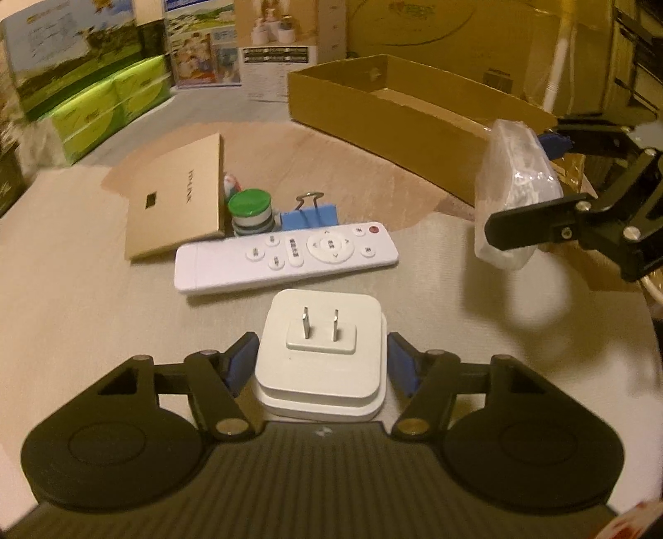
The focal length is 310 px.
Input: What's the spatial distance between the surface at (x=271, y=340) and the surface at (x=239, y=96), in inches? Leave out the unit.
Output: 18.3
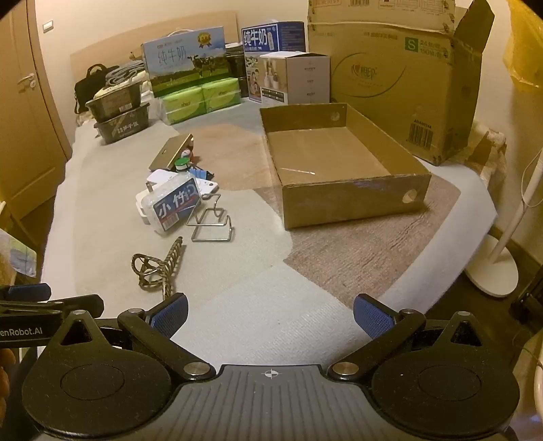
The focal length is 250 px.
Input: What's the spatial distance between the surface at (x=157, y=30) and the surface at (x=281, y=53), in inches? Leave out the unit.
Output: 58.5
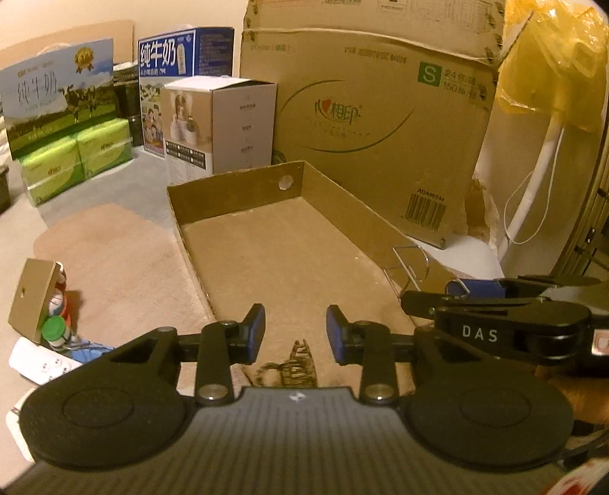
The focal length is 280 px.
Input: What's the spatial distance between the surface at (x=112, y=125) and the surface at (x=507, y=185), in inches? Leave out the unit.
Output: 44.2
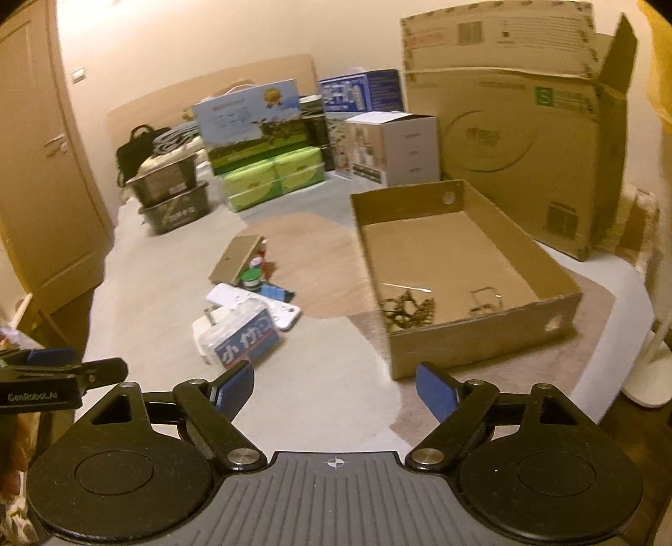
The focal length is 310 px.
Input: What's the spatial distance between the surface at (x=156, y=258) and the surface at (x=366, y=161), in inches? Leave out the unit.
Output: 19.6
